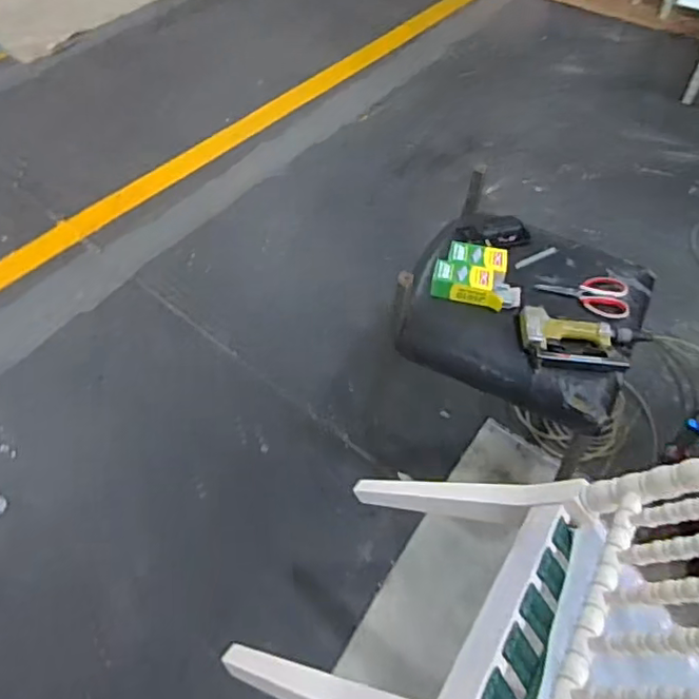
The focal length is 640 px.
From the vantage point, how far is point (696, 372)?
5.811ft

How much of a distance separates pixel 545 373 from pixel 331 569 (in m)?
0.65

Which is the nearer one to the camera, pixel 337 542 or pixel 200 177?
pixel 337 542

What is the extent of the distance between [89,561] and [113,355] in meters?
0.57

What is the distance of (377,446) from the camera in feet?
5.79

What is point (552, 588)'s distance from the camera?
88.6cm

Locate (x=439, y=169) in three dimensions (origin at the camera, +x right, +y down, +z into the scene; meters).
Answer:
(0.327, -0.682, 2.326)

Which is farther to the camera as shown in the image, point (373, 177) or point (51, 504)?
point (373, 177)

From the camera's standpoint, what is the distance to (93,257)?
204.7cm

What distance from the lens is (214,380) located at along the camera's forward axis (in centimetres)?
179.5

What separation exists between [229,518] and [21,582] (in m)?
0.48

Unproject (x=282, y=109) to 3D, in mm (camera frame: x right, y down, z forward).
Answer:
(-310, -1096, 2746)

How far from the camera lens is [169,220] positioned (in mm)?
2134

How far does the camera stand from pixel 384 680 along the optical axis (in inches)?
54.42

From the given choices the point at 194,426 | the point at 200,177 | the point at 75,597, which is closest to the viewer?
the point at 75,597

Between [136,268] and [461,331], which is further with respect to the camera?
[136,268]

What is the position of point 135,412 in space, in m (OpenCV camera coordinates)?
(-0.594, 0.165, 1.745)

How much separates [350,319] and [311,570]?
0.67 meters

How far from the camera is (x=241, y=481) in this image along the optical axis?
1.62 metres

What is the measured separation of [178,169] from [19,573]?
1.51 meters

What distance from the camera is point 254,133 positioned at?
254.2cm

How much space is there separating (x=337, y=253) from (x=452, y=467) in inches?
30.03

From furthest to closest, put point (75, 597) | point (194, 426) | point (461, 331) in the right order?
1. point (194, 426)
2. point (75, 597)
3. point (461, 331)
